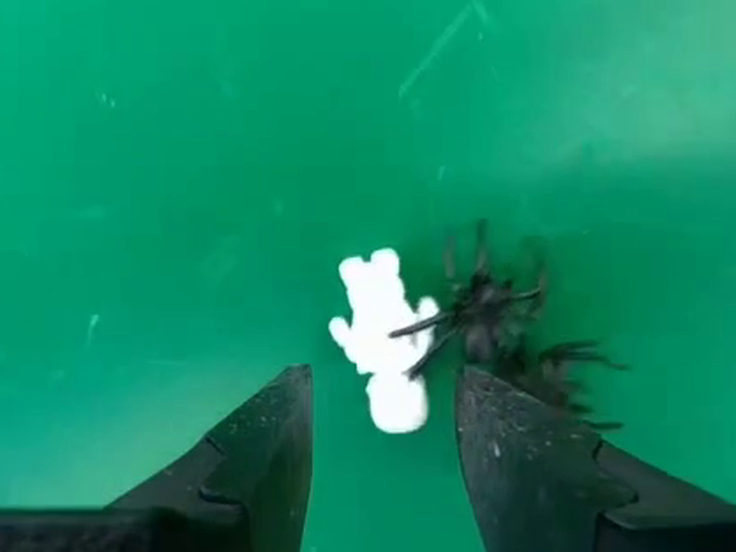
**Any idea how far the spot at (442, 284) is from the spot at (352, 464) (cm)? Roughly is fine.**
5 cm

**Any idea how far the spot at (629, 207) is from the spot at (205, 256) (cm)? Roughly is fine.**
8 cm

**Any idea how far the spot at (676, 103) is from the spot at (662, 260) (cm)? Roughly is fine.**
3 cm

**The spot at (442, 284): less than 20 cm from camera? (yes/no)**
yes

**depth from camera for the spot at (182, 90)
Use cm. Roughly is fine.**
11 cm

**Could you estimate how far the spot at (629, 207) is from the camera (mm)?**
113 mm

